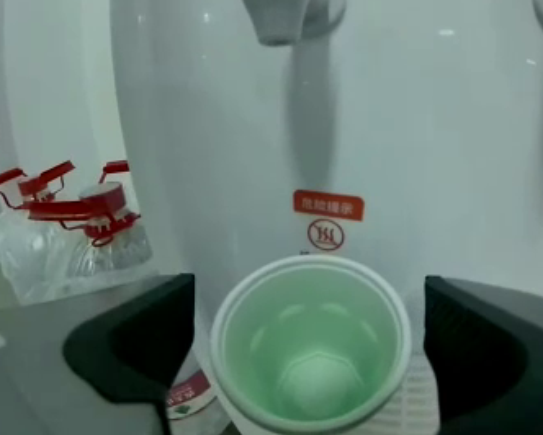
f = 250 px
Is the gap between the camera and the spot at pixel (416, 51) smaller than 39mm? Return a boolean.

False

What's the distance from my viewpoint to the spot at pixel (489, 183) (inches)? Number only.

3.2

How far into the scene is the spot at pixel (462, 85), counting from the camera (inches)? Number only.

2.7

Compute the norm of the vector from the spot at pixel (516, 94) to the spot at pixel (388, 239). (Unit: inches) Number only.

3.4

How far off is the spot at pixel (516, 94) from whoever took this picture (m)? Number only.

0.060

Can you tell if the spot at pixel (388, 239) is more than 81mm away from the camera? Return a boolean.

True

